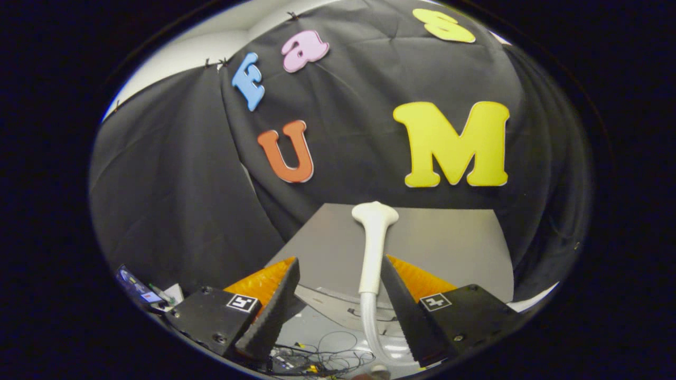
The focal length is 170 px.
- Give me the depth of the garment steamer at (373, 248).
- 27.9 centimeters.
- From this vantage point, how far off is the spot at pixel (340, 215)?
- 43.1 centimeters.
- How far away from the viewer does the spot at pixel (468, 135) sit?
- 34.2 centimeters.
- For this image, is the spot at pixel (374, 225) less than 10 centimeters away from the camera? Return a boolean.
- False
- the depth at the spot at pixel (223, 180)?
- 67.9 centimeters.
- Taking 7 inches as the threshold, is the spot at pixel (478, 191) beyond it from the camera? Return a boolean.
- True
